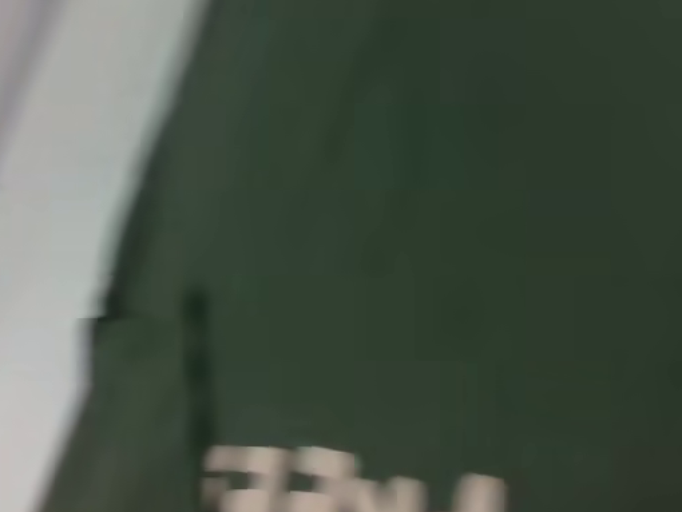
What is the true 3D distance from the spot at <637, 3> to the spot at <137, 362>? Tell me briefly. Estimated: 0.337 metres.
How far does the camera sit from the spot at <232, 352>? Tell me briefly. About 0.438 metres from the camera.
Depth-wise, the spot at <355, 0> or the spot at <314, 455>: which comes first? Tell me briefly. The spot at <314, 455> sits closer.
